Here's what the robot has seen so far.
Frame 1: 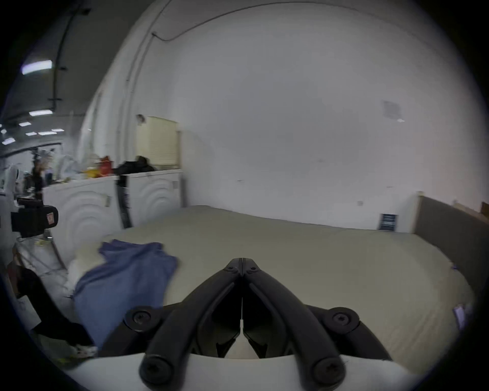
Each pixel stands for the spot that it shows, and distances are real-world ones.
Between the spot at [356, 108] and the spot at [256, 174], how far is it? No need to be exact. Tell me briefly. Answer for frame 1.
approx 98 centimeters
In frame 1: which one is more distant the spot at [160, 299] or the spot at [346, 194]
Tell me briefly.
It's the spot at [346, 194].
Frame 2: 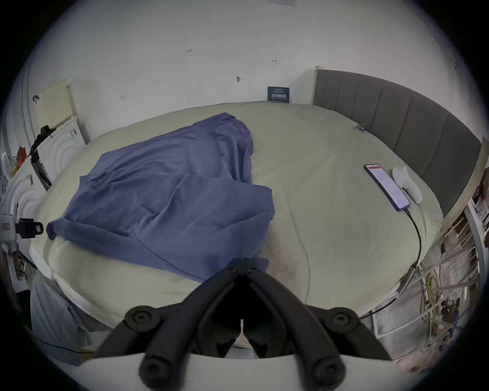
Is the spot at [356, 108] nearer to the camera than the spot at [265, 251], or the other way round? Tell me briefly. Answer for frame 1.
Closer: the spot at [265, 251]
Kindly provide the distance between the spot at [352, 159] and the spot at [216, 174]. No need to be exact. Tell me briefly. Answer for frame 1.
Roughly 112 centimeters in a straight line.
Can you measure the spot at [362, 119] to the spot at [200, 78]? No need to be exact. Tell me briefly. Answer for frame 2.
Around 104 centimeters, point to point.
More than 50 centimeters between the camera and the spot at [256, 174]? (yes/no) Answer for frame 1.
yes
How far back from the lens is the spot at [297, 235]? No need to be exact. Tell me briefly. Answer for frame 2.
Depth: 20 centimeters.
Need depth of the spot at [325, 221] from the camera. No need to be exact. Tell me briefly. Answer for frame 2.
Maybe 21 centimeters.
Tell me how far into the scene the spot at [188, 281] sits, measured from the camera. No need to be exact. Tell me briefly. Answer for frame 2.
Roughly 15 centimeters.
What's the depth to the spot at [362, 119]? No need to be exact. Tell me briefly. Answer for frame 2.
Around 47 centimeters.
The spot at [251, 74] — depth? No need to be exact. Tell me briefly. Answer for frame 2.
Roughly 81 centimeters.
